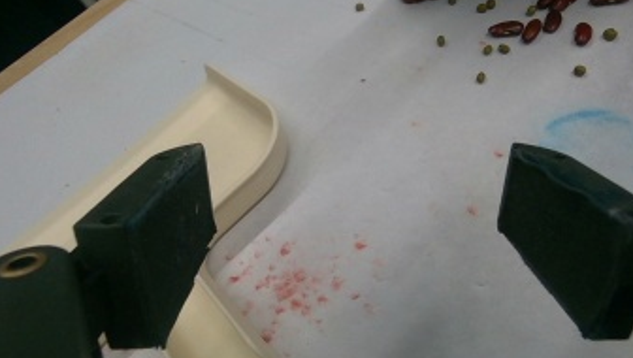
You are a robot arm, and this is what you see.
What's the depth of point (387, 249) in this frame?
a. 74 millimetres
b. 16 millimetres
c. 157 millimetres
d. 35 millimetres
c. 157 millimetres
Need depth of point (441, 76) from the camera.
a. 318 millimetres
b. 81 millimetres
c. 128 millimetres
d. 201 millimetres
d. 201 millimetres
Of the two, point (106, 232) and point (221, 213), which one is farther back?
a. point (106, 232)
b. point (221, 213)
b. point (221, 213)
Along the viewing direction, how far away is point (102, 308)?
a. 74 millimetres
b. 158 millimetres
a. 74 millimetres
